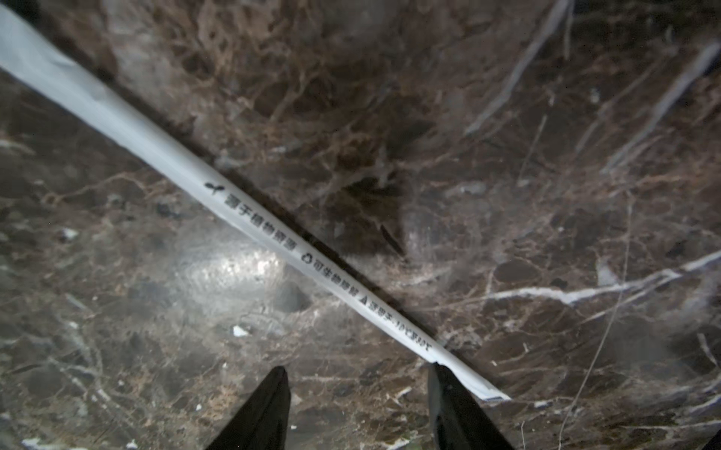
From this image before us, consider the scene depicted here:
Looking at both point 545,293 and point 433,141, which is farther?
point 545,293

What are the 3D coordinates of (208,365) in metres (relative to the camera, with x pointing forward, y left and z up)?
(0.124, 0.073, -0.062)

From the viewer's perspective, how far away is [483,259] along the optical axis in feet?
0.351

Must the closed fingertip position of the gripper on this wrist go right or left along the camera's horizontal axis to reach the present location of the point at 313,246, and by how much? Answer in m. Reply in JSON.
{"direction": "left", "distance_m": 0.017}

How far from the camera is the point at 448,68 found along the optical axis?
76mm

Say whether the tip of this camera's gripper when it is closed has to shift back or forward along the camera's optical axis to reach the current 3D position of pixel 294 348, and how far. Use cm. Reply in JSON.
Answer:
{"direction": "forward", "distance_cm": 2.8}

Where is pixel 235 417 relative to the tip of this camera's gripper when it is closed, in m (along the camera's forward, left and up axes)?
(-0.028, 0.033, 0.004)

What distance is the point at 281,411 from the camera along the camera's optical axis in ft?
0.272

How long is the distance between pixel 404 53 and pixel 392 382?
0.470ft

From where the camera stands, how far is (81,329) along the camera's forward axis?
0.109m

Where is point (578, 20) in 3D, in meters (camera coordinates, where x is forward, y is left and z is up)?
(0.072, -0.063, 0.056)

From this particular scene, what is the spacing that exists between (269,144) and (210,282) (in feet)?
0.193

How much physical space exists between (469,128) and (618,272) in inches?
3.99

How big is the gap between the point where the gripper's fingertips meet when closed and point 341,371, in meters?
0.044

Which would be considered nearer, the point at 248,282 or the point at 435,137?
the point at 435,137

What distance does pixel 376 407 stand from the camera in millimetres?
150

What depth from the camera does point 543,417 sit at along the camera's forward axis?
0.553ft

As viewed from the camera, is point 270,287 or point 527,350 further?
point 527,350

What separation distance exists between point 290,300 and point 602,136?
130 millimetres

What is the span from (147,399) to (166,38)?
0.157m

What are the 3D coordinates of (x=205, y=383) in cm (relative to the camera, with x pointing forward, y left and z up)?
(13.0, 7.8, -7.3)

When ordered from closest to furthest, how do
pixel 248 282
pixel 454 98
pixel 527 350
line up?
pixel 454 98 < pixel 248 282 < pixel 527 350

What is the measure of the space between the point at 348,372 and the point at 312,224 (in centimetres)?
8.4

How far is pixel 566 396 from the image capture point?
0.159 metres

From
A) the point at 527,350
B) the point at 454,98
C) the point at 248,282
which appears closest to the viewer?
the point at 454,98

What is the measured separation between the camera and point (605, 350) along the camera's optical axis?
5.55 inches

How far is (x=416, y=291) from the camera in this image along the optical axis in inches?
4.42
